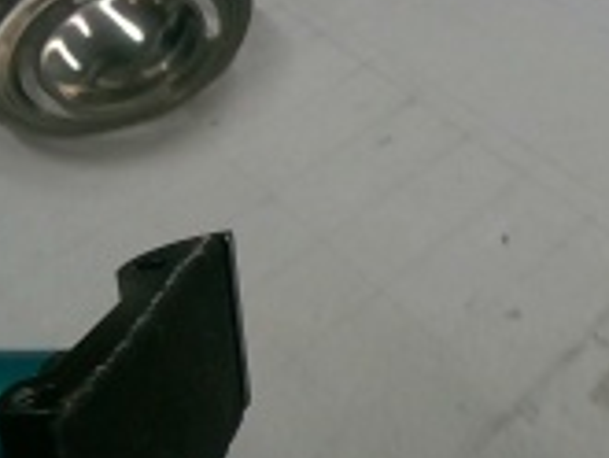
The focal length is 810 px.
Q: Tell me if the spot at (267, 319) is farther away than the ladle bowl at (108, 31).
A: no
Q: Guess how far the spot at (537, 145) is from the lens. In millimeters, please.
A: 195 mm
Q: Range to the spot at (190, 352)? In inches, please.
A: 3.6 in
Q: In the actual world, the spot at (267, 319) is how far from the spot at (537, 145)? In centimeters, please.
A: 7.9 cm
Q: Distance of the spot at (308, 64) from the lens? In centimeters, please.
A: 22.4 cm
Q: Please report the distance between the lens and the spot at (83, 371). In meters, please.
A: 0.075 m
